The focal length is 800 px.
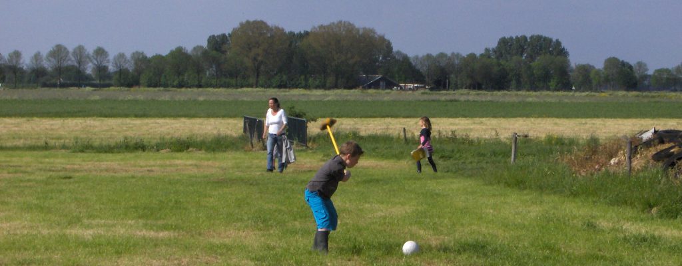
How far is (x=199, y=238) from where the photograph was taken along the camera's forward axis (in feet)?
29.8

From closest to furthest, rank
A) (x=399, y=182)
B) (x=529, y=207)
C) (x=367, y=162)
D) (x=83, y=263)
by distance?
(x=83, y=263) → (x=529, y=207) → (x=399, y=182) → (x=367, y=162)

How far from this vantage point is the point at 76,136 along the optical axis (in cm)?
3319

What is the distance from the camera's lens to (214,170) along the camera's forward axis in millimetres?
17625

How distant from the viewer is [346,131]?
1172 inches

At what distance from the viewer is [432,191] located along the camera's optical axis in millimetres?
13758

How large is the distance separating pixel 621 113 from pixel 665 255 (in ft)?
182

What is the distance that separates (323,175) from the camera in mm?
8289

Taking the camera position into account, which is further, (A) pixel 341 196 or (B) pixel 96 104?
(B) pixel 96 104

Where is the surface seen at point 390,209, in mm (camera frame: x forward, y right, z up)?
(11523, 718, -1104)

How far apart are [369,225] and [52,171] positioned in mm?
9743

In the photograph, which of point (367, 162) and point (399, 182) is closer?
point (399, 182)

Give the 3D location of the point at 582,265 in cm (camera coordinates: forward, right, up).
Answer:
(793, 241, -132)

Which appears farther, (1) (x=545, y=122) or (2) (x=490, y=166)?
(1) (x=545, y=122)

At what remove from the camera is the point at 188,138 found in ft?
83.9

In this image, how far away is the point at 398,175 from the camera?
16.4 m

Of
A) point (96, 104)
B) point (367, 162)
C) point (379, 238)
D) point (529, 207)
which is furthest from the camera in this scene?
point (96, 104)

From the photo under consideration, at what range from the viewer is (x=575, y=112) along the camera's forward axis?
63.3 metres

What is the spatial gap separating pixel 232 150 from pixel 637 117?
39.6 metres

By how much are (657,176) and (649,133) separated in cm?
397

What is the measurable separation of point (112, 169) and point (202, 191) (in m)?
5.39

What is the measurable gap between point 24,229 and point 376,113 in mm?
50112

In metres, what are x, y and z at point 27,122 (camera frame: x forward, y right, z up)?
(43.78, -17.23, 0.57)
